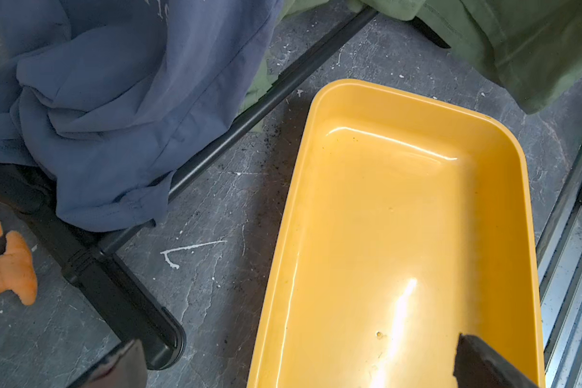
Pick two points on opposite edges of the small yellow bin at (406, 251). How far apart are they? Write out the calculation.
Actual size ≈ 24.6 cm
Opposite edges: (271, 269), (540, 325)
Size in the image = √((540 − 271)² + (325 − 269)²) = 275 px
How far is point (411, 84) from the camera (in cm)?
46.8
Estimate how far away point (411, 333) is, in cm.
33.9
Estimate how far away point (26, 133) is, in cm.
29.8
